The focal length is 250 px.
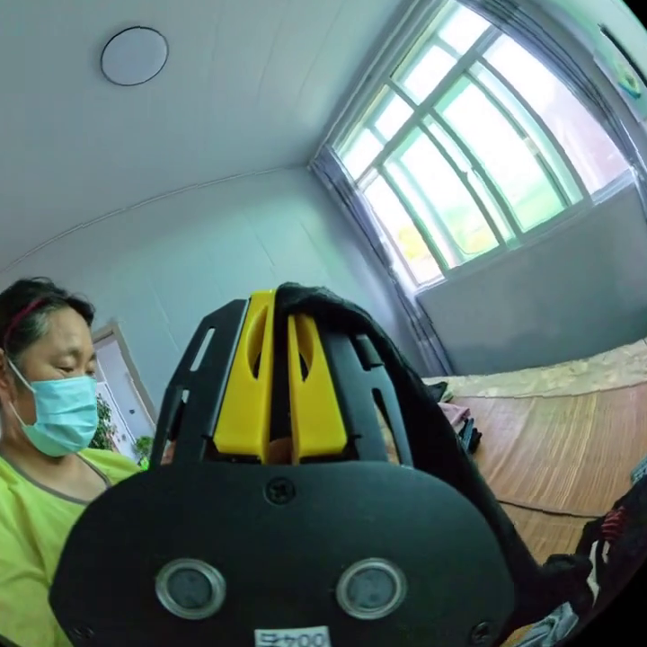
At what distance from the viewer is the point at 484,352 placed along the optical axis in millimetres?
2041

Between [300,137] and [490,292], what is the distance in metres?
2.241

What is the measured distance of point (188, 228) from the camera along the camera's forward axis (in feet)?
6.124

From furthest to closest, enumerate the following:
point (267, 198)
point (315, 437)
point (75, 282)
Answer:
point (267, 198), point (75, 282), point (315, 437)

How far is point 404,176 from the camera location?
6.708 ft

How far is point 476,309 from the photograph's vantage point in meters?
1.959

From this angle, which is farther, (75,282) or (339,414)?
(75,282)

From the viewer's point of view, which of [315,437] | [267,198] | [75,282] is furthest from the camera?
[267,198]

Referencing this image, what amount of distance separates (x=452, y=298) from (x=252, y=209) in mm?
2032

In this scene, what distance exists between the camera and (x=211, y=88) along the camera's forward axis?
3.522ft

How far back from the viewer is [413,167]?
1932 mm

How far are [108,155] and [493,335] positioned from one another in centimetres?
328.0

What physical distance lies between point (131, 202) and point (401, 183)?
8.177ft

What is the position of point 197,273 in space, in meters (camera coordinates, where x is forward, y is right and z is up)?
(1.838, -1.024, 0.399)

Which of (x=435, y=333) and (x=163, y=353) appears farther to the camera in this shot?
(x=435, y=333)

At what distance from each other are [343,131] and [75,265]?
2.806 m

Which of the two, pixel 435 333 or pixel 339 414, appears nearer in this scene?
pixel 339 414

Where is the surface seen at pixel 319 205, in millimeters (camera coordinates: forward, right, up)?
(2509, -17, 1262)

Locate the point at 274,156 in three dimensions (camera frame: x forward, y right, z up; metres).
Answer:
(2.179, -0.457, 1.705)

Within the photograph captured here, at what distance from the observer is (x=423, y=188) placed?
196.8cm

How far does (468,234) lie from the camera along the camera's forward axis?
185.9 centimetres

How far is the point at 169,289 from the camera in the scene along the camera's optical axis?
171.7 centimetres

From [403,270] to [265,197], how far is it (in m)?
1.608
